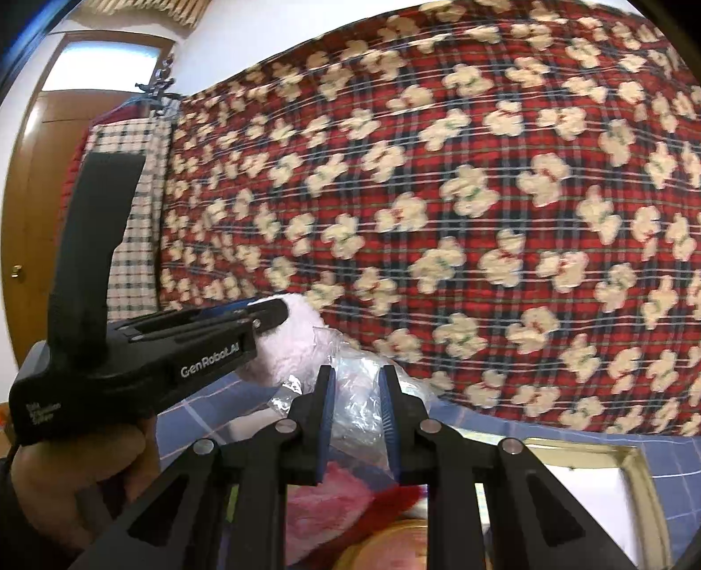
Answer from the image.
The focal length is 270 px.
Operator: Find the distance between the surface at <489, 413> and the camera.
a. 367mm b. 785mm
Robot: a
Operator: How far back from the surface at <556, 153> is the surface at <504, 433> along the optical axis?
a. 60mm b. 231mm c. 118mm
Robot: a
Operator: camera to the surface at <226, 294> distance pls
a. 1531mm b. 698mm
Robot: b
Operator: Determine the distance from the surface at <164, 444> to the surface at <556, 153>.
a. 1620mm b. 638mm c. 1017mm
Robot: b
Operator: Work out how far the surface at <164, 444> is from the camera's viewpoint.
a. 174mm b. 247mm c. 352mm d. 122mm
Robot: b
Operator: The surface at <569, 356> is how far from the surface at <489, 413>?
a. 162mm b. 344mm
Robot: a
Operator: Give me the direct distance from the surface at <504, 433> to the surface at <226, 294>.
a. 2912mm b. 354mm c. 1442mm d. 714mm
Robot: d
